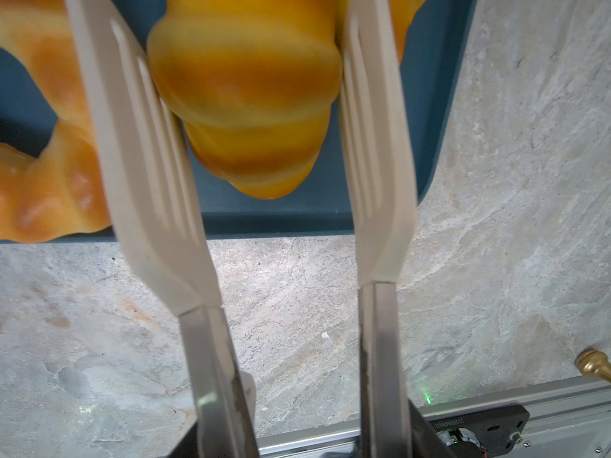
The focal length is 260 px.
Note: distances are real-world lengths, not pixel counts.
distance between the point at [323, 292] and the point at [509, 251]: 0.151m
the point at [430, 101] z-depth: 0.145m
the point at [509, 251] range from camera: 0.201m
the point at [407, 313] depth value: 0.202m
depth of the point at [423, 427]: 0.063m
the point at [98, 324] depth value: 0.156m
